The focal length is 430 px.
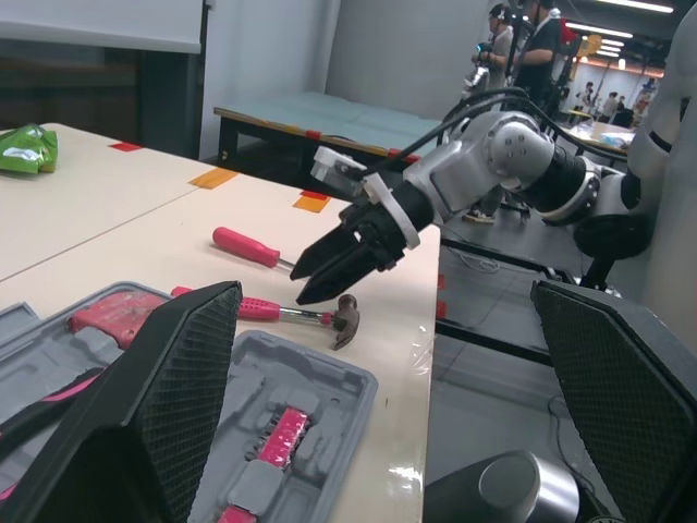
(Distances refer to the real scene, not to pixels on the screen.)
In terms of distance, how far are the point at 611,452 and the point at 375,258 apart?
300mm

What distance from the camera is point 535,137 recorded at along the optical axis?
369 millimetres

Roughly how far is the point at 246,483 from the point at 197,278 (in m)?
0.253

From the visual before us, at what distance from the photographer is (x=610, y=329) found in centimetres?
7.3

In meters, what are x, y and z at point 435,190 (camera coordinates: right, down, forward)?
(0.073, -0.065, 0.380)

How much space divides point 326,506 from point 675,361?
0.216 metres

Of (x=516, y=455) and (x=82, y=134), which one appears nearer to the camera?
(x=516, y=455)

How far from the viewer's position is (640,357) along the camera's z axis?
6.6 centimetres

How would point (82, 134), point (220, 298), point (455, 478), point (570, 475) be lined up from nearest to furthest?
point (220, 298) < point (570, 475) < point (455, 478) < point (82, 134)

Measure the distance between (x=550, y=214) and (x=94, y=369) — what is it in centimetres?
39.7

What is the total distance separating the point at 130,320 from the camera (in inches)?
12.84

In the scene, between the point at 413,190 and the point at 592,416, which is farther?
the point at 413,190

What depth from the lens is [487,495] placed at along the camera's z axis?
39.1 cm

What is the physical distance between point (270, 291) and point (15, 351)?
217 mm

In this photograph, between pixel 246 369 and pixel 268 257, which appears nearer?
pixel 246 369

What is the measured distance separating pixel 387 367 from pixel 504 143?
0.712 ft

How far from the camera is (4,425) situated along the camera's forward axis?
23.2 cm

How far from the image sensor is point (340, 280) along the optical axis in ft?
1.249

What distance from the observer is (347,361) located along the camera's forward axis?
1.220ft

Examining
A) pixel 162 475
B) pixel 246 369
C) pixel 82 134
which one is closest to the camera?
pixel 162 475

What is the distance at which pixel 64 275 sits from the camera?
400 millimetres

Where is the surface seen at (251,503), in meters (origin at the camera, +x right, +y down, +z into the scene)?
(-0.053, 0.125, 0.222)

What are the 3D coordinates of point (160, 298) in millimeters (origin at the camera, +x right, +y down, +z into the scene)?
(-164, 29, 367)
